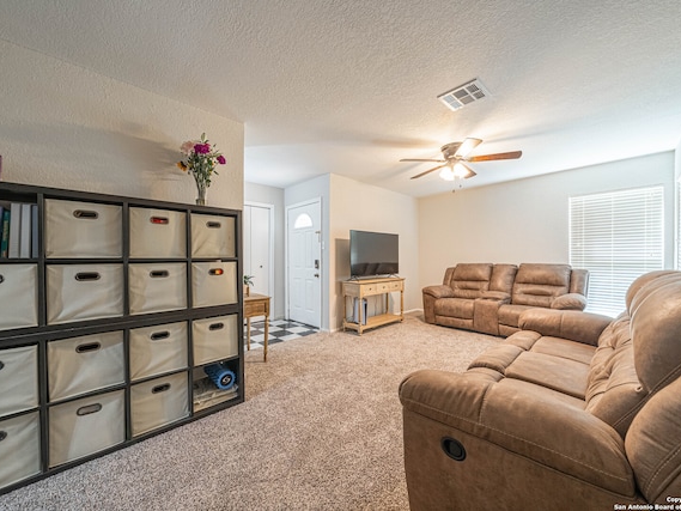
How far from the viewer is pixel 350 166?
3.88m

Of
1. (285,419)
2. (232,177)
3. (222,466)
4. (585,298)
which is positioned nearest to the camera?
(222,466)

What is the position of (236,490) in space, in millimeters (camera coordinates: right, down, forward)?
(-518, 1160, 1357)

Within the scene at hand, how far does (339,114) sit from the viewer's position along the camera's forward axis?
8.00 ft

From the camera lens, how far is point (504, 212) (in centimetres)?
484

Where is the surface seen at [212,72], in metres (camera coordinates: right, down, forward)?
(-0.87, -1.23, 1.84)

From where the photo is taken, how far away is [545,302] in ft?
13.1

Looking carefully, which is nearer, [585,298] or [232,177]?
[232,177]

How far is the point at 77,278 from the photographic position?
4.93 feet

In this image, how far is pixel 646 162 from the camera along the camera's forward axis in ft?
12.0

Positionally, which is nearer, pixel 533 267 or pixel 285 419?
pixel 285 419

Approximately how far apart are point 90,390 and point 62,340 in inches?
12.7

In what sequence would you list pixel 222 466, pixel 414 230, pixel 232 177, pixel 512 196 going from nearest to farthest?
1. pixel 222 466
2. pixel 232 177
3. pixel 512 196
4. pixel 414 230

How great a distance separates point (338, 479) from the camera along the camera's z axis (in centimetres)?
143

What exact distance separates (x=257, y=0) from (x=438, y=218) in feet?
16.2

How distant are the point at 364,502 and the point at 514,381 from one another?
1.01 meters

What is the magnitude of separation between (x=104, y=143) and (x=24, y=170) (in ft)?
1.50

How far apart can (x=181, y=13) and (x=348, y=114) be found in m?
1.37

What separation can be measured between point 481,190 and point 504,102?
306cm

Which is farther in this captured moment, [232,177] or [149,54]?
[232,177]

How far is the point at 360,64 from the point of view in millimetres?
1808

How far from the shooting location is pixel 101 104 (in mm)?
1856

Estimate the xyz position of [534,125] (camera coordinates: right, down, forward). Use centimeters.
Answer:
(185, -125, 270)
